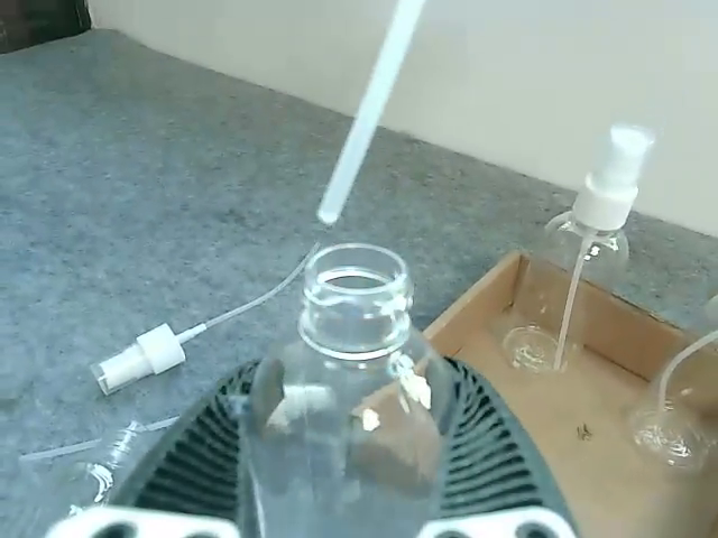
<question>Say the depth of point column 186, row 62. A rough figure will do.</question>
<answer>0.59 m</answer>
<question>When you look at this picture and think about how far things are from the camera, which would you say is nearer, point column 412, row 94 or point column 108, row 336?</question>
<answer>Point column 108, row 336</answer>
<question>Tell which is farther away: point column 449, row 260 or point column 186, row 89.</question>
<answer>Point column 186, row 89</answer>
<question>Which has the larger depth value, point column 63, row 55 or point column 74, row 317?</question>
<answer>Point column 63, row 55</answer>
